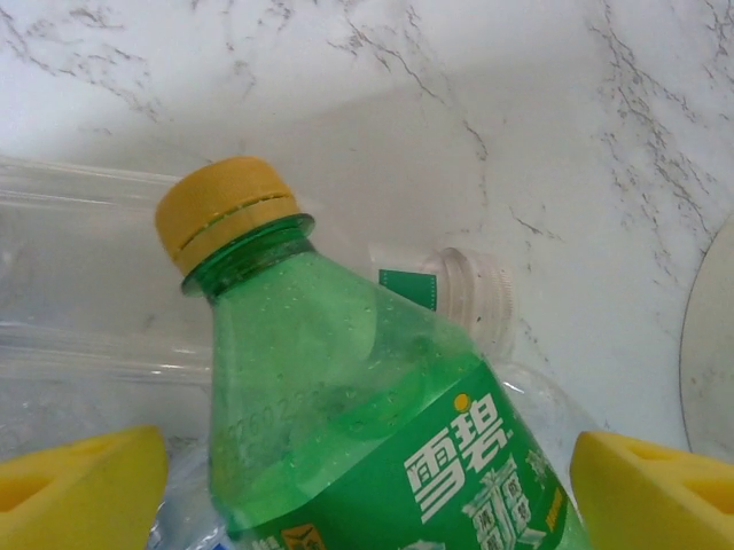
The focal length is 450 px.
range to point 444,85: 18.7 centimeters
the yellow cap @ 228,211 z distance from camera: 8.9 centimeters
lens-to-white cap @ 470,292 distance: 14.2 centimeters
dist the white cap @ 470,292 to the yellow cap @ 228,211: 8.2 centimeters
